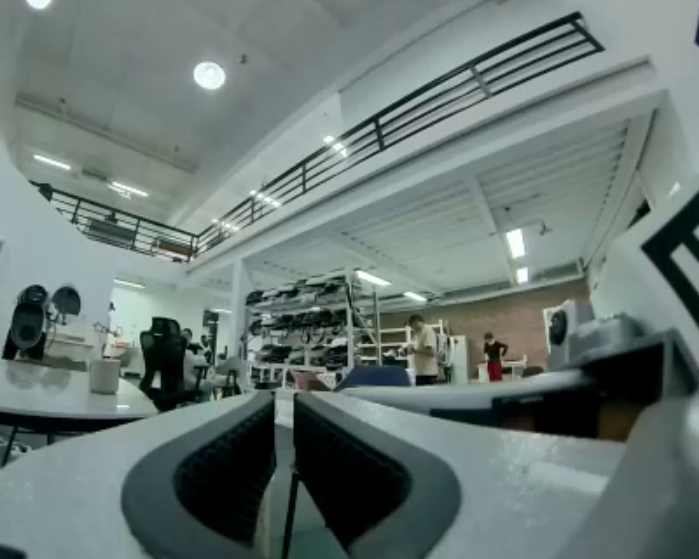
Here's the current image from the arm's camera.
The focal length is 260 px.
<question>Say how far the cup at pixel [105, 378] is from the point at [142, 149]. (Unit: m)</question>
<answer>7.67 m.</answer>
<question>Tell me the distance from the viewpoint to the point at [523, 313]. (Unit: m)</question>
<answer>6.81 m.</answer>
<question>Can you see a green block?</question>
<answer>No.</answer>
